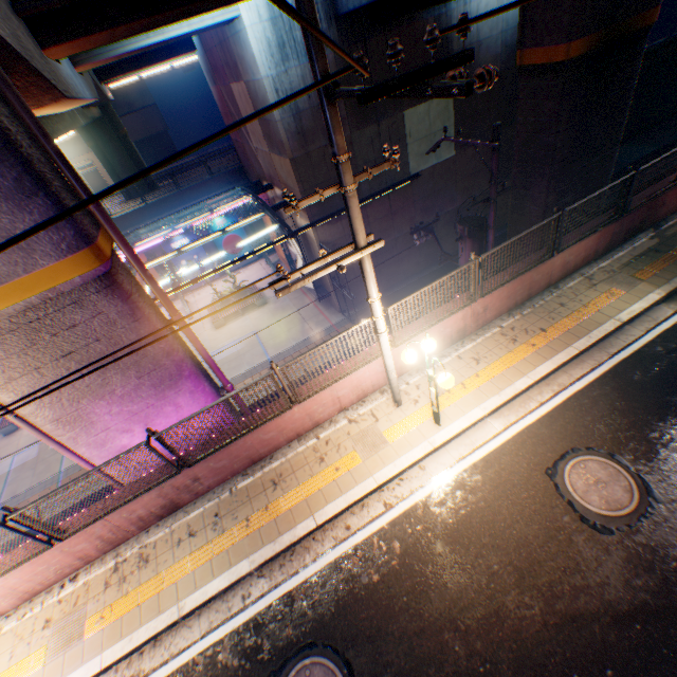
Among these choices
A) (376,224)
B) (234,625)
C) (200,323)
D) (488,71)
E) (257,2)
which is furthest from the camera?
(200,323)

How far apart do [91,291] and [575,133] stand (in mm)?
12166

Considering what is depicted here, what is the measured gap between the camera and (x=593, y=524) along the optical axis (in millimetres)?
5555

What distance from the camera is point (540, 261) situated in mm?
8594

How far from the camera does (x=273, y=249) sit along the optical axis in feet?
96.8

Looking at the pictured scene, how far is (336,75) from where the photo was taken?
233cm

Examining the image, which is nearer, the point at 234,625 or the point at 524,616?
the point at 524,616

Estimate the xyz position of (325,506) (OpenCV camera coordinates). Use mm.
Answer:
(-260, 3301, 6664)

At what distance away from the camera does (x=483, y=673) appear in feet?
15.3

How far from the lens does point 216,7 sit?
877 cm

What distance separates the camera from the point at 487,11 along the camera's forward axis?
15.7 m

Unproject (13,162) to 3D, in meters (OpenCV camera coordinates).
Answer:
(-4.51, -2.44, 4.70)

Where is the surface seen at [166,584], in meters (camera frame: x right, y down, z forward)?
(-3.23, 4.61, 6.35)

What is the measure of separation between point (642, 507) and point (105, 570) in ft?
32.8

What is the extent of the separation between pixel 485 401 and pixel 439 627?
4.14m

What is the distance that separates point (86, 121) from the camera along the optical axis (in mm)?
17344

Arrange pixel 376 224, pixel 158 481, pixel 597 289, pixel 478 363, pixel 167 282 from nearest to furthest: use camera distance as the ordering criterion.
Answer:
1. pixel 158 481
2. pixel 478 363
3. pixel 597 289
4. pixel 376 224
5. pixel 167 282

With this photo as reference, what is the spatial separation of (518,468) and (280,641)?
5.11 m

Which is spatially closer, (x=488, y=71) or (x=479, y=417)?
(x=488, y=71)

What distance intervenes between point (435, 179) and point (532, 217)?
9.94 m

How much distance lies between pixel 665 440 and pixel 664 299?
4178mm

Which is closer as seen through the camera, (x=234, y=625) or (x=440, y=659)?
(x=440, y=659)

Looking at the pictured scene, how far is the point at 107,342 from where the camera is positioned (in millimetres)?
6492
